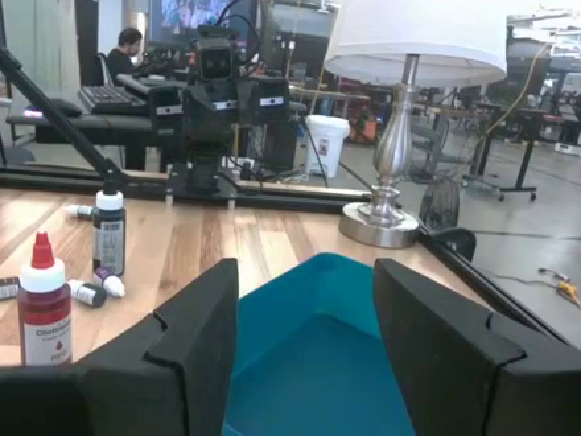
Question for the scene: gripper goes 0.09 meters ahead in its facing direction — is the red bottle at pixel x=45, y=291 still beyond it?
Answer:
Yep.
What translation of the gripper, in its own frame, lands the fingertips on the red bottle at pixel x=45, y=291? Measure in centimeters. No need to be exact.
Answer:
16 centimeters to the left; 11 centimeters down; 16 centimeters forward.
